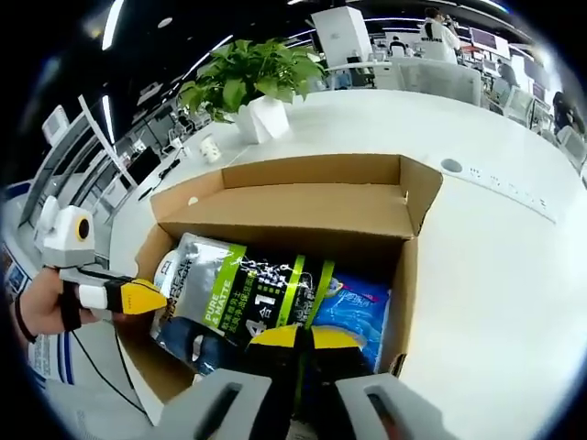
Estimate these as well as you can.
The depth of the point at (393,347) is 7 centimetres.
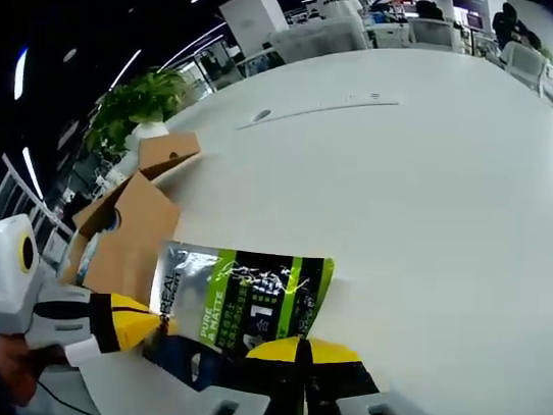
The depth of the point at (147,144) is 24 centimetres.
